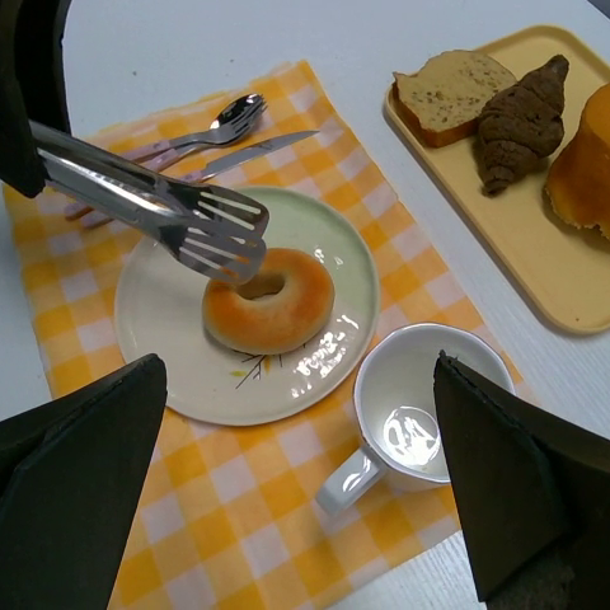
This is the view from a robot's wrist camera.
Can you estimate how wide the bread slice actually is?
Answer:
11.6 cm
